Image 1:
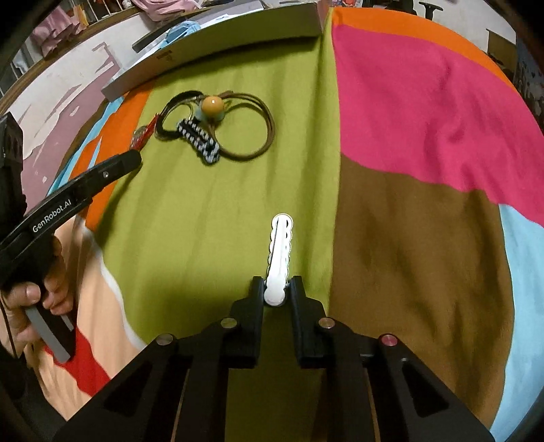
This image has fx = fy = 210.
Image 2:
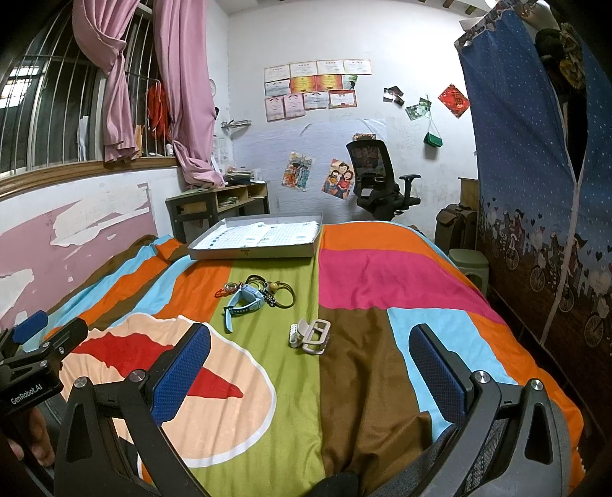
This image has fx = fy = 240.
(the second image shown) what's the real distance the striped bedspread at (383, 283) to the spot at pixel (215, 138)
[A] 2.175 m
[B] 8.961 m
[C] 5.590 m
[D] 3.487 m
[A] 2.175 m
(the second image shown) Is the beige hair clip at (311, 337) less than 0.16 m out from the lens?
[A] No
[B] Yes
[A] No
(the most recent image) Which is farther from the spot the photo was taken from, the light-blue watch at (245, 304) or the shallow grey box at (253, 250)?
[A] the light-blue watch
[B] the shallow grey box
[B] the shallow grey box
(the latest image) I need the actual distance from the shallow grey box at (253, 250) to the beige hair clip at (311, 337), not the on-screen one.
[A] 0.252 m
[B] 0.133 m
[A] 0.252 m
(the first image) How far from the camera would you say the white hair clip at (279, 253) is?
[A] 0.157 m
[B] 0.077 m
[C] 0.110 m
[C] 0.110 m
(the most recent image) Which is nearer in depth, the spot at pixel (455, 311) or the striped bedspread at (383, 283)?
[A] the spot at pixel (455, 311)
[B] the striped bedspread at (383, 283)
[A] the spot at pixel (455, 311)
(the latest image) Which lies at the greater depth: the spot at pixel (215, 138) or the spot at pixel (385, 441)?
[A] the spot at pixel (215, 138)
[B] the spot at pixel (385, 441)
[A] the spot at pixel (215, 138)
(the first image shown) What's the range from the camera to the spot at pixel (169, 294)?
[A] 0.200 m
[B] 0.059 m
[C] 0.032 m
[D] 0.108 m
[D] 0.108 m
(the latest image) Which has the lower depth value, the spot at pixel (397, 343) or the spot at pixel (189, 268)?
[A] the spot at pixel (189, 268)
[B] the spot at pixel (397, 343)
[B] the spot at pixel (397, 343)
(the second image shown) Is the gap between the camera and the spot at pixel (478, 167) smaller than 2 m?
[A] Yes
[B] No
[A] Yes
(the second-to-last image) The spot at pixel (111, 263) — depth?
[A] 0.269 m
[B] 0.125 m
[B] 0.125 m
